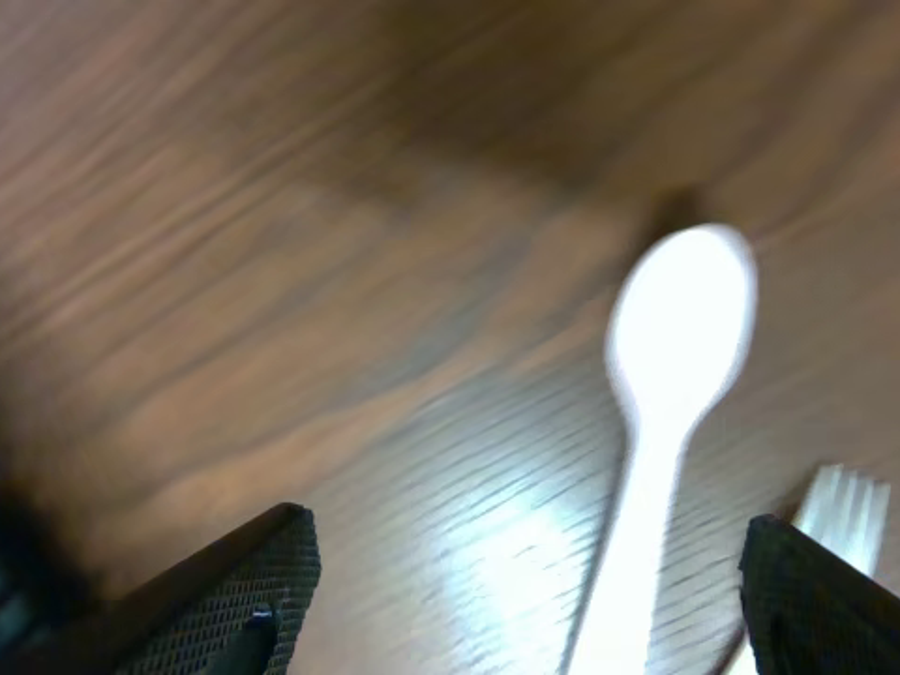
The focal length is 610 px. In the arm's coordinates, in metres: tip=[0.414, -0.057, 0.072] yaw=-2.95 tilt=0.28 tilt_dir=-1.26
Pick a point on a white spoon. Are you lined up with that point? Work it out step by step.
White spoon: pixel (677, 334)
Spot straight below the gripper: (535, 411)
Error right in the picture: about 0.038 m
Error up in the picture: about 0.024 m
Picture right, in the arm's axes = (cos(yaw), sin(yaw)) = (cos(-2.95), sin(-2.95)) = (-0.982, -0.190)
Picture up, in the arm's axes = (-sin(yaw), cos(yaw)) = (0.190, -0.982)
Move = error right * picture right + error up * picture up = 0.038 * (-0.982, -0.190) + 0.024 * (0.190, -0.982) = (-0.033, -0.031) m
Target = tip + move = (0.414, -0.057) + (-0.033, -0.031) = (0.381, -0.088) m
Distance to move = sqrt((-0.033)^2 + (-0.031)^2) = 0.045 m
Lined up (within 0.02 m)? 0.045 >= 0.02, so no
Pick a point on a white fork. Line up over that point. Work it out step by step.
White fork: pixel (844, 505)
Spot straight below the gripper: (535, 411)
Error right in the picture: about 0.091 m
Error up in the picture: about -0.028 m
Picture right, in the arm's axes = (cos(yaw), sin(yaw)) = (cos(-2.95), sin(-2.95)) = (-0.982, -0.190)
Picture up, in the arm's axes = (-sin(yaw), cos(yaw)) = (0.190, -0.982)
Move = error right * picture right + error up * picture up = 0.091 * (-0.982, -0.190) + (-0.028) * (0.190, -0.982) = (-0.095, 0.010) m
Target = tip + move = (0.414, -0.057) + (-0.095, 0.010) = (0.319, -0.047) m
Distance to move = sqrt((-0.095)^2 + 0.010^2) = 0.096 m
Lined up to begin with (within 0.02 m)? 0.096 >= 0.02, so no
